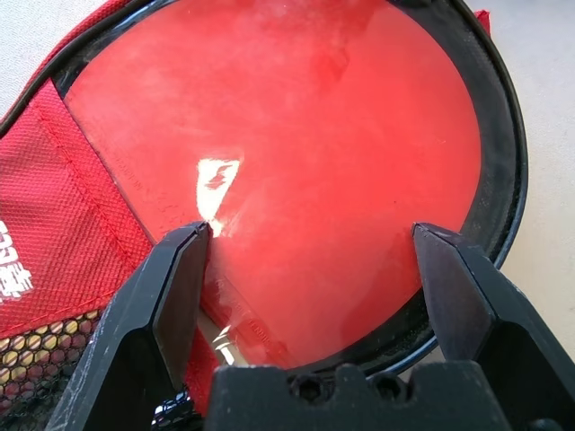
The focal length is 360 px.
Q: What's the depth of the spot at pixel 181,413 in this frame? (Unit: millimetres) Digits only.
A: 99
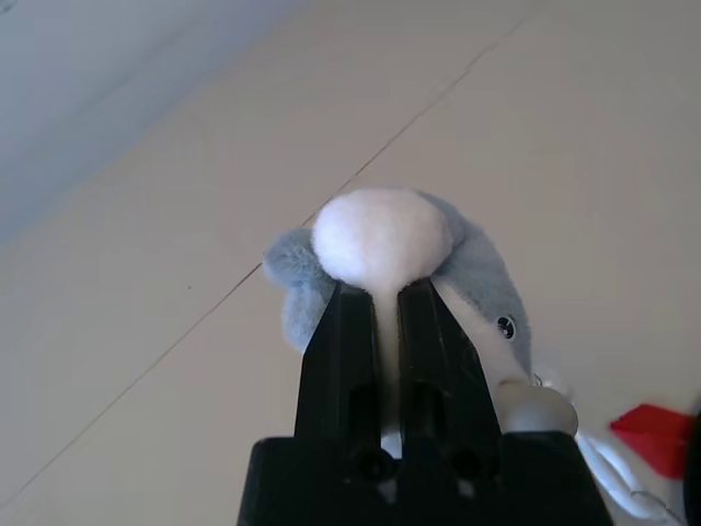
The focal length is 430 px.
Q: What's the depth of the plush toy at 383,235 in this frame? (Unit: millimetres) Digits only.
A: 114
